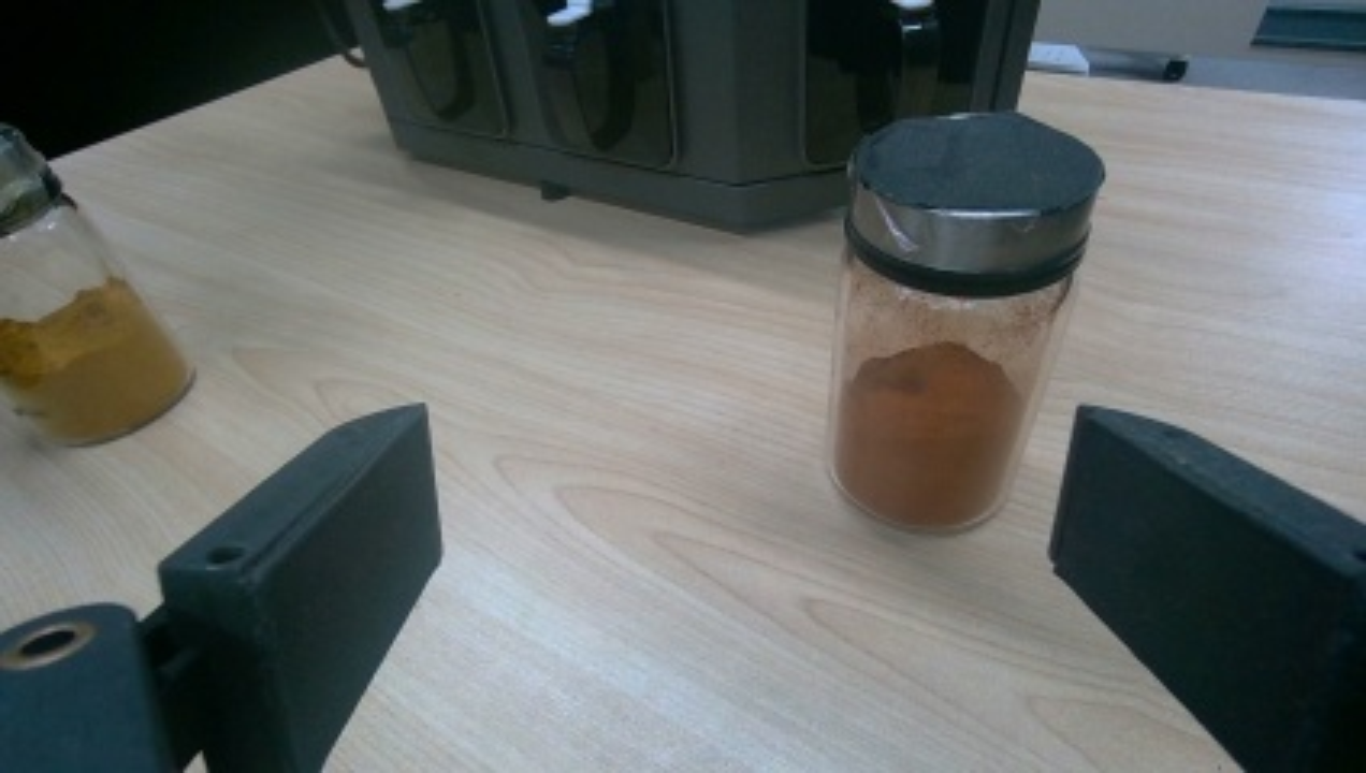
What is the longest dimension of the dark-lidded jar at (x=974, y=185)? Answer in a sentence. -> I'd put the dark-lidded jar at (x=974, y=185) at 12 centimetres.
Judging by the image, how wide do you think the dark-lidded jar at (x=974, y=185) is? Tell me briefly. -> Best guess: 6 centimetres.
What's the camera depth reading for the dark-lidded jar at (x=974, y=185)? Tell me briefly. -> About 17 centimetres from the camera.
